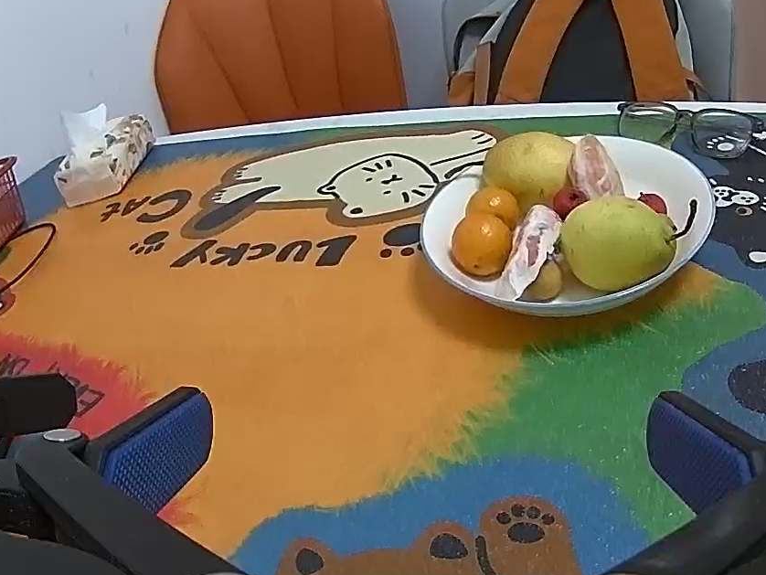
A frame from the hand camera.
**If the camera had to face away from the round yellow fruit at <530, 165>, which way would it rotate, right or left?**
Left.

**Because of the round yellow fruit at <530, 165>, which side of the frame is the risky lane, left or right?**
Right.

